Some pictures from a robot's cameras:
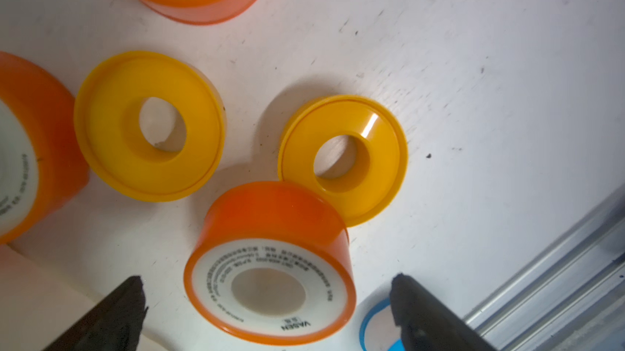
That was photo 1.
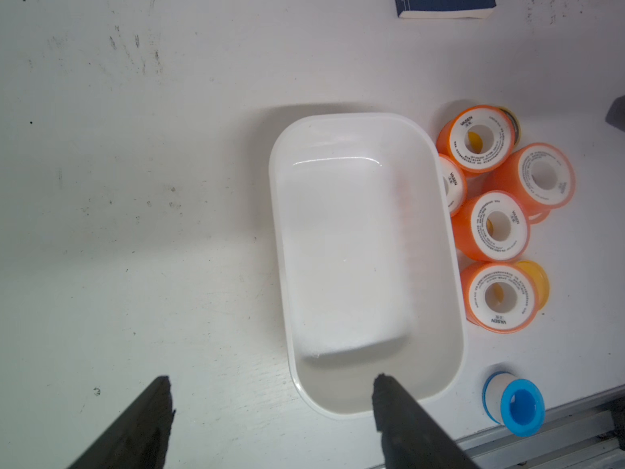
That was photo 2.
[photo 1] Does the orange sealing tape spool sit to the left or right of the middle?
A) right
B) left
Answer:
B
